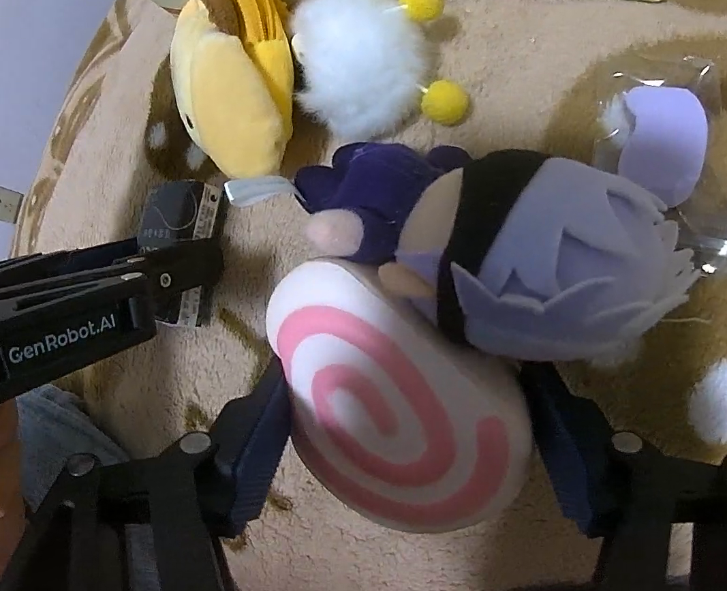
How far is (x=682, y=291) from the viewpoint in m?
0.07

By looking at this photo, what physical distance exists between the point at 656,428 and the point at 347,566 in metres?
0.13

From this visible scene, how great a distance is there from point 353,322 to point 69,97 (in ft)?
1.51

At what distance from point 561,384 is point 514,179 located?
49 mm

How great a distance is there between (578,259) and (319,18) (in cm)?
11.3

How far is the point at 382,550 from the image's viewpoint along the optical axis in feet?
0.47

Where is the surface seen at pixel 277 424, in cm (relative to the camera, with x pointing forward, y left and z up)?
(9.7, 2.1, -3.1)

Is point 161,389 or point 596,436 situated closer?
point 596,436

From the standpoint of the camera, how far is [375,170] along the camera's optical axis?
0.11 metres

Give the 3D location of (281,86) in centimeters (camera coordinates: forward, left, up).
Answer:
(13.0, 3.0, 7.0)

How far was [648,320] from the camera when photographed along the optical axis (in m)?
0.07

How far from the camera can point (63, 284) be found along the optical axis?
0.11 meters

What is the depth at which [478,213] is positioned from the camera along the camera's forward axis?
8.0 centimetres

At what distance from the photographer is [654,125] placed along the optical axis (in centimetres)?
10.1

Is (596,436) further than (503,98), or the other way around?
(503,98)

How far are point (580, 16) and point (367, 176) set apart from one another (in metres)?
0.11

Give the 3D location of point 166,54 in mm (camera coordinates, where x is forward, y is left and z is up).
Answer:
(226, 138, 155)

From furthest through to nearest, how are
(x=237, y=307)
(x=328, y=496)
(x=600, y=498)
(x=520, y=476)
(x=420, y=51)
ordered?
(x=237, y=307)
(x=328, y=496)
(x=420, y=51)
(x=520, y=476)
(x=600, y=498)

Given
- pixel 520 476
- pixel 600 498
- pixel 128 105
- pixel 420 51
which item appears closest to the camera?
pixel 600 498

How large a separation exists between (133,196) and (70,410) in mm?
138

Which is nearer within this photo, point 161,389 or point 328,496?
point 328,496

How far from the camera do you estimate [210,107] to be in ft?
0.41

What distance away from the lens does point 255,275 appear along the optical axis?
6.89 inches
